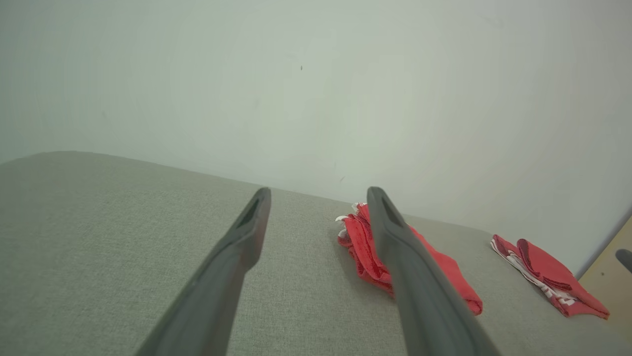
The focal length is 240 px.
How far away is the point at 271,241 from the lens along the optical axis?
12.68 inches

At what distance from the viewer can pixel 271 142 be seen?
24.68 inches

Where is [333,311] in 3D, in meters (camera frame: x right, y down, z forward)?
(0.019, 0.145, 0.253)

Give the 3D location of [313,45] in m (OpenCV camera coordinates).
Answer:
(-0.006, -0.304, 0.559)

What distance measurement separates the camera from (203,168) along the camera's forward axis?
0.63m

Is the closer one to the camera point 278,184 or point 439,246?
point 439,246

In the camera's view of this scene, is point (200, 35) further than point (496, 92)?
No

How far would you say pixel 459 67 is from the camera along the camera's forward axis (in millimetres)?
618

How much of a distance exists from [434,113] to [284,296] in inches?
24.32

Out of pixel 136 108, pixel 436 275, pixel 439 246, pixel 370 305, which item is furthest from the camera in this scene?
pixel 136 108

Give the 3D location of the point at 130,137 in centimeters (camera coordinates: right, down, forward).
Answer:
(-45.5, -9.9, 57.8)

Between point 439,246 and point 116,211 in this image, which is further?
point 439,246

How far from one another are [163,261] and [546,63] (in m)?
0.98

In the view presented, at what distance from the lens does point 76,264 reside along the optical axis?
0.711 feet

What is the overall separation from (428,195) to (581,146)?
0.56m

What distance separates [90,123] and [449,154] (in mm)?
949

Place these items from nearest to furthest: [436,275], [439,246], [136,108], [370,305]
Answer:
1. [436,275]
2. [370,305]
3. [439,246]
4. [136,108]

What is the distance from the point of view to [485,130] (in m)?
0.69

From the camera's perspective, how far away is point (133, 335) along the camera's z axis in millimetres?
180

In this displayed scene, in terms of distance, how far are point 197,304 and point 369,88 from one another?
0.63 metres

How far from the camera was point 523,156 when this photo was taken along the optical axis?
2.428 feet

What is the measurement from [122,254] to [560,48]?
3.455 ft

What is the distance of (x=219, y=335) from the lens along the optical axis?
59 millimetres
